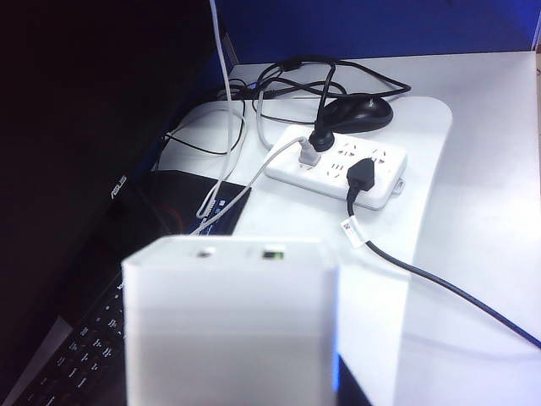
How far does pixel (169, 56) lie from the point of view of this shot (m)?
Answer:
approximately 0.474m
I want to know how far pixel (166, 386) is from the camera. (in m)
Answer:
approximately 0.074m
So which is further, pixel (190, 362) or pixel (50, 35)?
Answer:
pixel (50, 35)
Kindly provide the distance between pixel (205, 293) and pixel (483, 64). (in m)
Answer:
approximately 0.755m
